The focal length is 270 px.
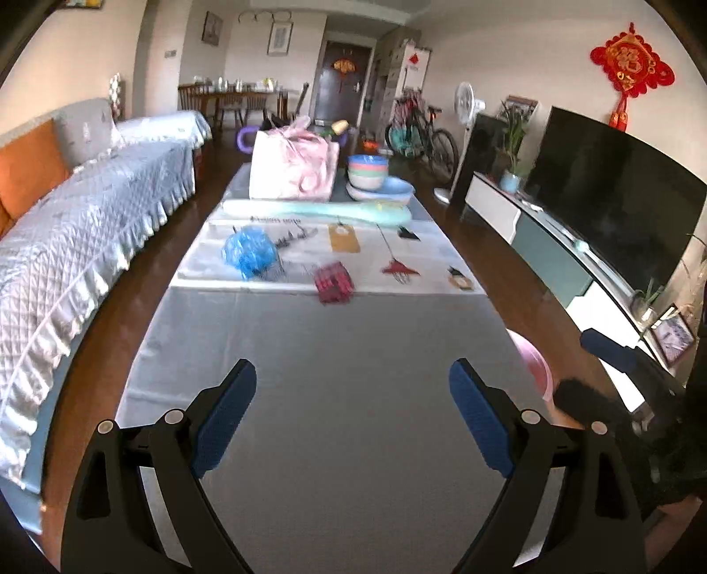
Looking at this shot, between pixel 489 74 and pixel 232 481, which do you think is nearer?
pixel 232 481

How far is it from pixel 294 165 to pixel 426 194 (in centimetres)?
201.2

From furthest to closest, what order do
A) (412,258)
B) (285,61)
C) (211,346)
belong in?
1. (285,61)
2. (412,258)
3. (211,346)

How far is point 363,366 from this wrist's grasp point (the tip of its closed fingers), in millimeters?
213

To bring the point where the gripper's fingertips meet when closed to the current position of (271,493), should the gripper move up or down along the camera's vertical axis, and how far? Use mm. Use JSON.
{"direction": "down", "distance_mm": 159}

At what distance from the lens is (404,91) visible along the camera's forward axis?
2624 millimetres

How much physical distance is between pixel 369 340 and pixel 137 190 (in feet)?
3.75

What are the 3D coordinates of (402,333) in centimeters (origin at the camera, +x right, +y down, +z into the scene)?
(7.1, 6.6, 38.9)

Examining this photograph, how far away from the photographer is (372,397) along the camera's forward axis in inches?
11.82

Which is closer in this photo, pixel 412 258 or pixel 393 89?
pixel 412 258

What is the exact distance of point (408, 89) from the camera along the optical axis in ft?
8.52

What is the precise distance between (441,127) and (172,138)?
2.42m

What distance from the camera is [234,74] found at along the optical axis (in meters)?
3.12

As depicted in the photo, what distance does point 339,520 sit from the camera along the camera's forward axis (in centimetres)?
18.4

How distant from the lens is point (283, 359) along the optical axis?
319 mm

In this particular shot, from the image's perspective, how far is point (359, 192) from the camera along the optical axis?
2.291 feet

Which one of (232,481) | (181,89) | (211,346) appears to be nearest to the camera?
(232,481)

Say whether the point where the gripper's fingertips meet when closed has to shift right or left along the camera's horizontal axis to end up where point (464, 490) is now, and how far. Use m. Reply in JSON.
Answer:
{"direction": "right", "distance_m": 0.120}

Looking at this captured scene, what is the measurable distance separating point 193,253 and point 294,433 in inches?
14.85

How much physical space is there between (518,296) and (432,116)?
6.851 feet

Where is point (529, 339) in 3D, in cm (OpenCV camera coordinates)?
(79.7, 23.4, 103.4)

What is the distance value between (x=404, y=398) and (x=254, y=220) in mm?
479

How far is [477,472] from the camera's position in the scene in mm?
234

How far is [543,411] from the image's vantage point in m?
0.30

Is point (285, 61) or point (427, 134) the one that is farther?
point (285, 61)

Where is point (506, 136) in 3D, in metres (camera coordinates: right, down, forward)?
(1.026, -1.022, 1.414)

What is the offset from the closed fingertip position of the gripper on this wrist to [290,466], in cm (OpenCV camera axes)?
(-6.3, 14.1, 9.0)
